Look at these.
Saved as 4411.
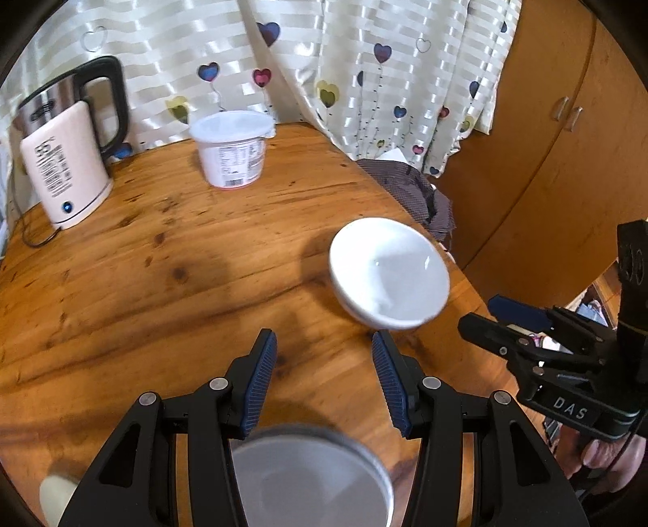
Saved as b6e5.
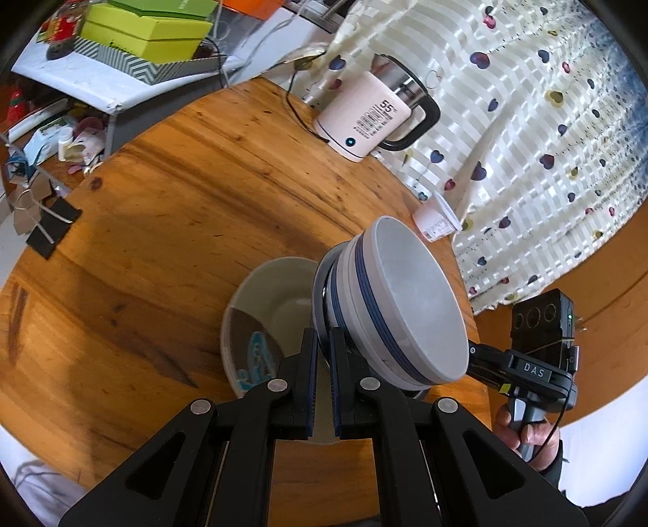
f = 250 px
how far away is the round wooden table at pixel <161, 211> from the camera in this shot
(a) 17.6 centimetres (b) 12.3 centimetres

a

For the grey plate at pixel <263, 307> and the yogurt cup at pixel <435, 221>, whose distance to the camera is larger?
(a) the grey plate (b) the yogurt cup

b

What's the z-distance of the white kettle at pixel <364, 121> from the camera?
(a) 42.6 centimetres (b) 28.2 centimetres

a

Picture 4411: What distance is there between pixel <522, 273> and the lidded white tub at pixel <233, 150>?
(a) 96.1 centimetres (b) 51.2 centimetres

a

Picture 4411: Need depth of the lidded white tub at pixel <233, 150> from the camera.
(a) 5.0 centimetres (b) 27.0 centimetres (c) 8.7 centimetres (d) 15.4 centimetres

b

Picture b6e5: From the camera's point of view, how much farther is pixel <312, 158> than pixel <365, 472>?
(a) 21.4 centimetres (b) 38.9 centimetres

a

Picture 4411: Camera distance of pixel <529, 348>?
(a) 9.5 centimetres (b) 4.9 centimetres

a

